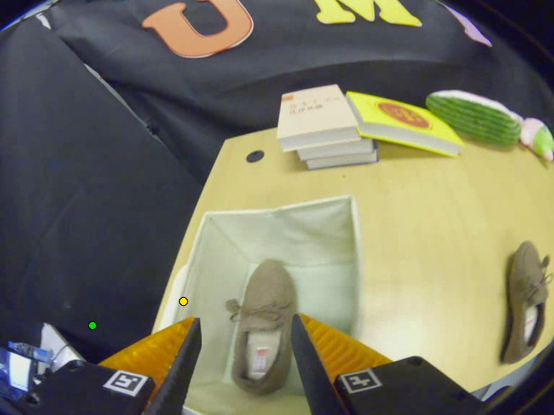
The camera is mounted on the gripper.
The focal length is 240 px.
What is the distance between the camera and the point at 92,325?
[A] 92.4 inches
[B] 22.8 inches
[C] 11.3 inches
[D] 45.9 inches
[B] 22.8 inches
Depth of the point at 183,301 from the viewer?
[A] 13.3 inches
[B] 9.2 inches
[B] 9.2 inches
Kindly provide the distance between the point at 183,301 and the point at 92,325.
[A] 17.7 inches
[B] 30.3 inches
[B] 30.3 inches
